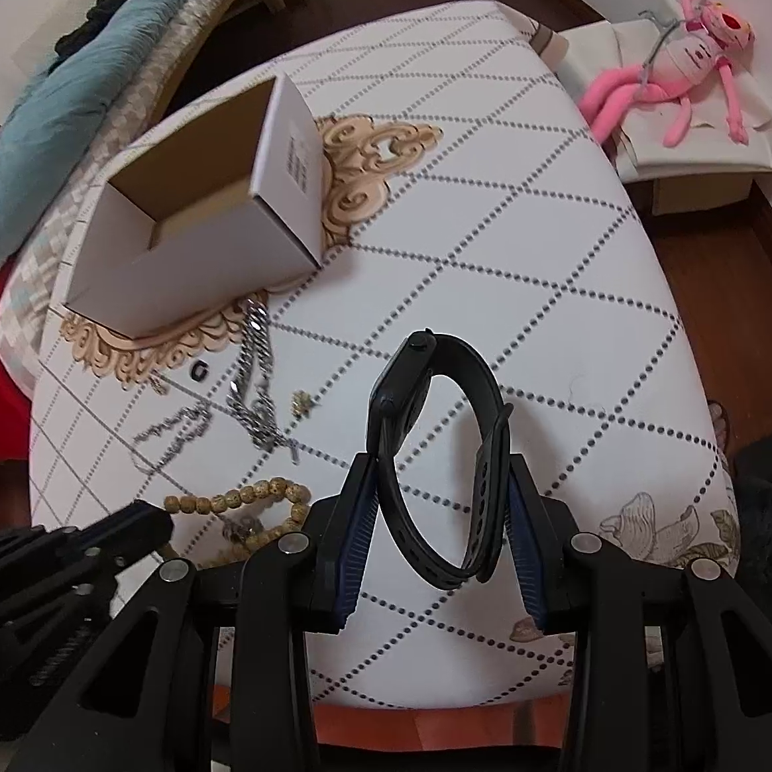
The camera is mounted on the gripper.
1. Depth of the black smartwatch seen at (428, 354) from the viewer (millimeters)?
130
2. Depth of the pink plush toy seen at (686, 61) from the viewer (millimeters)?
447
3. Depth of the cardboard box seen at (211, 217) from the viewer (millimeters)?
163
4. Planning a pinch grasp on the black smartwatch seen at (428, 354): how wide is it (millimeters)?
40
